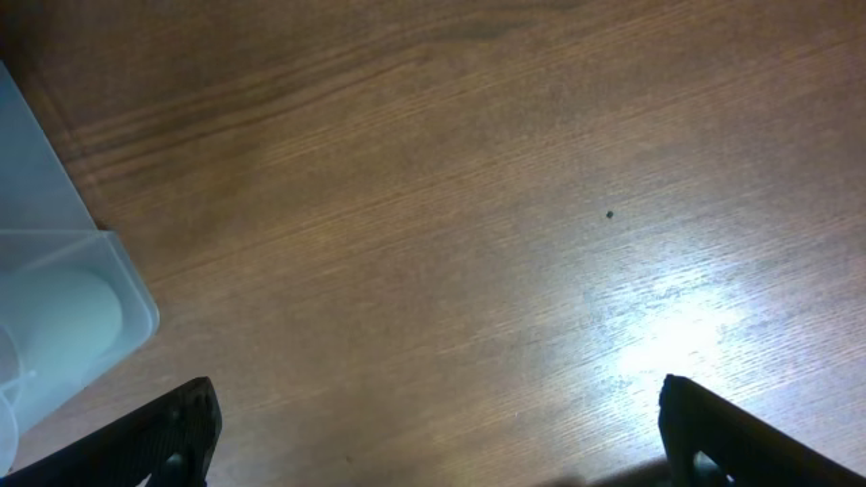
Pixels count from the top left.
Operator: For alignment with the container located at [79, 317], what lateral step should the arm take? Round it.
Robot: 0.22 m left
Operator: How much further along its pointing direction must the tool tip go to reach the level of the container located at [79, 317]? Round it.
Robot: 0.15 m
